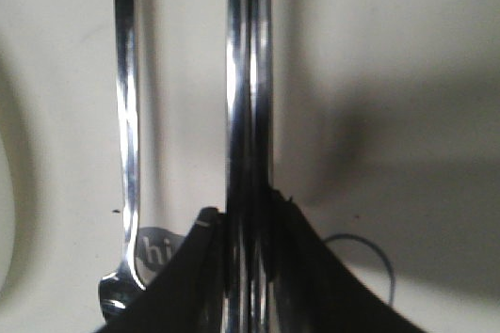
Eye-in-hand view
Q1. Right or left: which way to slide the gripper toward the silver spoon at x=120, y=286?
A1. Left

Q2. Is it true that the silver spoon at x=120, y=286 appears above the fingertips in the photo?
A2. No

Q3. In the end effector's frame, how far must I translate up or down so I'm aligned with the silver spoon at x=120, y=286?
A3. Down 1.5 in

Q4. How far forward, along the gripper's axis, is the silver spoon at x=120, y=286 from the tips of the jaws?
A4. Approximately 1.1 in

